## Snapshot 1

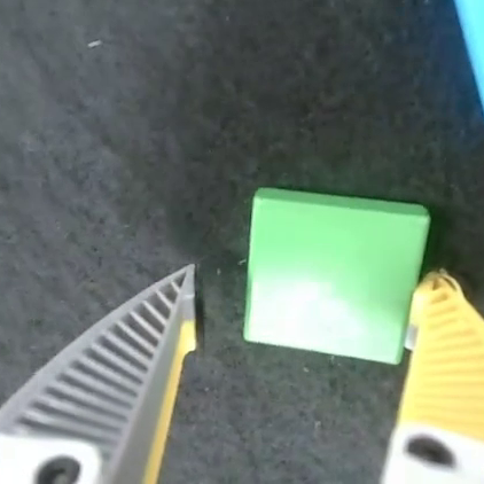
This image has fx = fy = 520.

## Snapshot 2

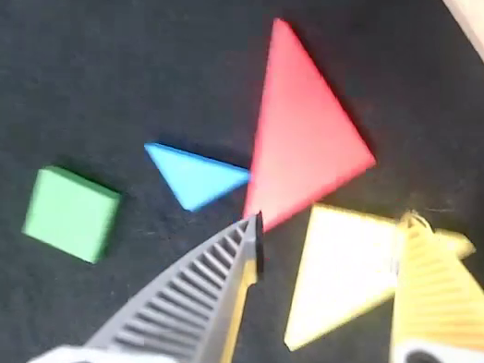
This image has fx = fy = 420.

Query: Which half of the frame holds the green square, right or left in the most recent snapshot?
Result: Left
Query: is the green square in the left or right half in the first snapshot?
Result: Right
